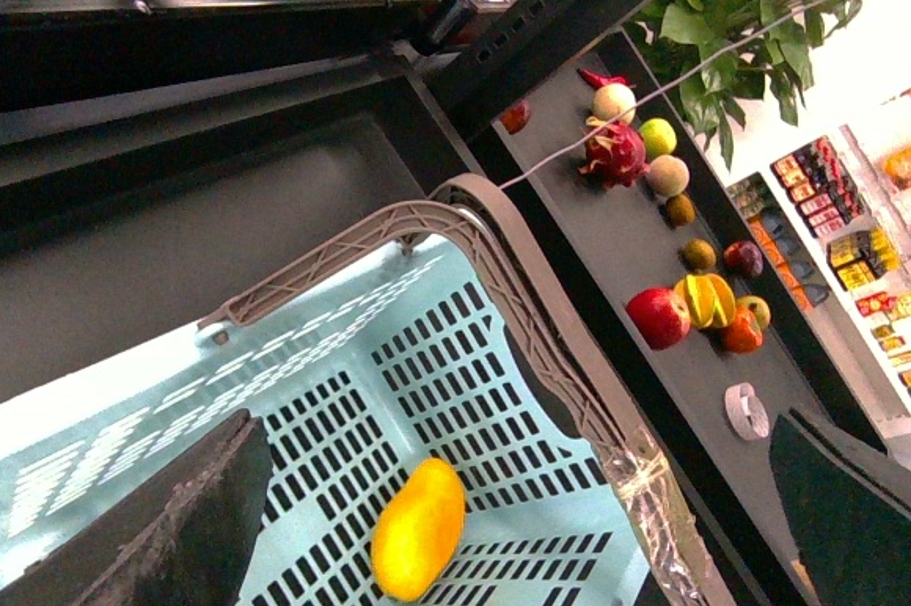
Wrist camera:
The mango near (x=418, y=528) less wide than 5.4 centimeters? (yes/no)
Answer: No.
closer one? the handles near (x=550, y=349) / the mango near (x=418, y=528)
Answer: The handles.
